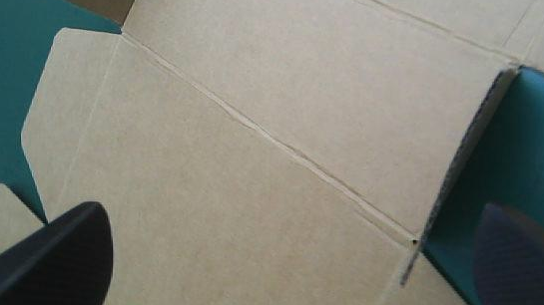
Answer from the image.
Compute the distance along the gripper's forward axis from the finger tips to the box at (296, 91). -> roughly 0.176 metres
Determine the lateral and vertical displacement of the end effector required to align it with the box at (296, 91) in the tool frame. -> 0.005 metres right, 0.022 metres down
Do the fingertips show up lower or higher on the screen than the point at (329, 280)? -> higher
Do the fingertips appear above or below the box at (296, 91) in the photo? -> below
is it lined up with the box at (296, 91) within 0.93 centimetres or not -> no
